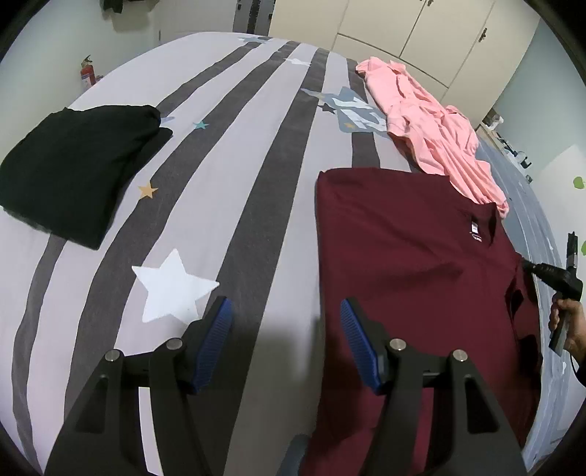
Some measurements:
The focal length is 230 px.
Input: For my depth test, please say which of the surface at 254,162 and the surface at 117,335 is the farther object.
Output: the surface at 254,162
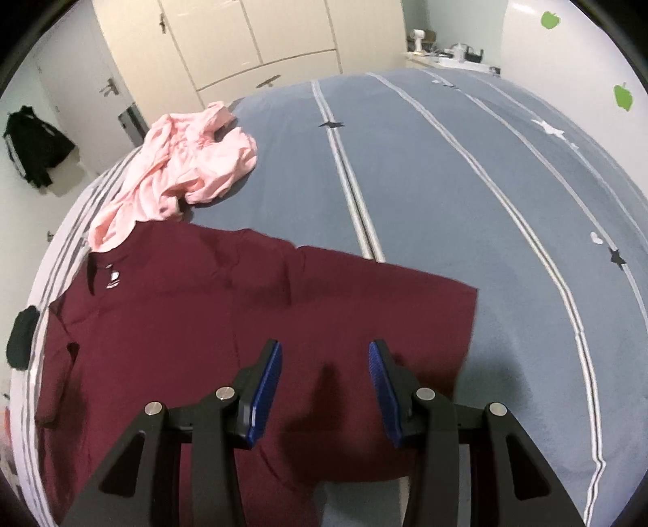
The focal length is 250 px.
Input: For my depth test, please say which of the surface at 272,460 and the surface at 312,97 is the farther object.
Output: the surface at 312,97
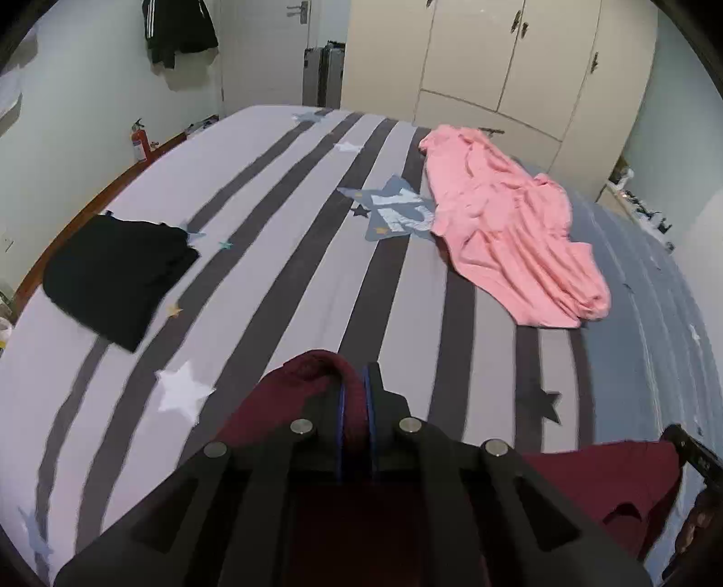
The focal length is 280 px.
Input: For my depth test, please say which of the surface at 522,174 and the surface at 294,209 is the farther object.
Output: the surface at 522,174
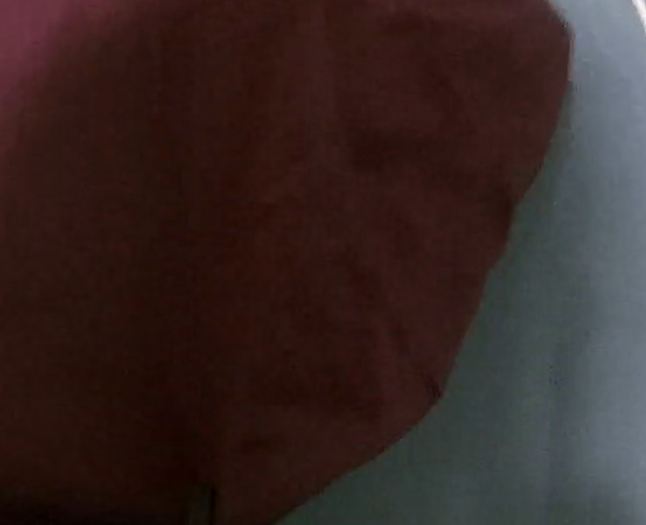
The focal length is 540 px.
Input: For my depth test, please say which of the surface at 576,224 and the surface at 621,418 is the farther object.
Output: the surface at 576,224
